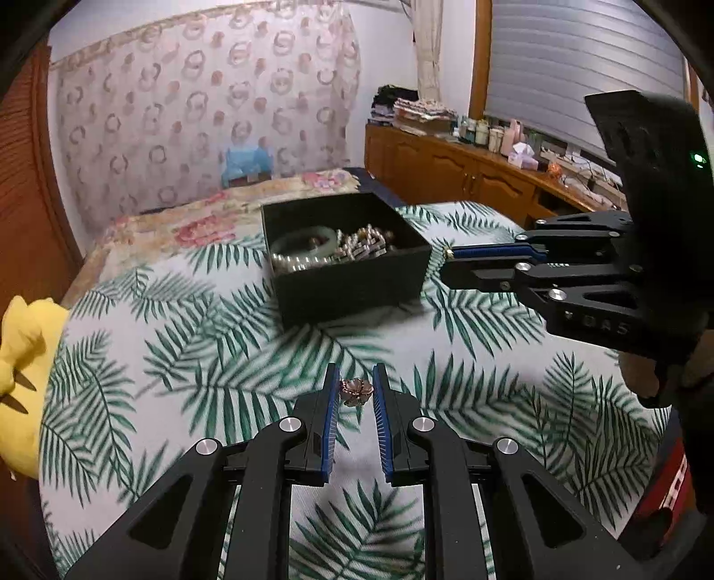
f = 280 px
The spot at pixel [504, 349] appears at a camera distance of 8.4 inches.
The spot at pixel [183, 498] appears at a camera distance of 1.9 inches.
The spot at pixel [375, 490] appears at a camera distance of 5.2 inches.
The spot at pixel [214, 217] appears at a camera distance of 40.0 inches.
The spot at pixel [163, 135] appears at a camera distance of 49.1 inches.
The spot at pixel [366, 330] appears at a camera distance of 8.7 inches.
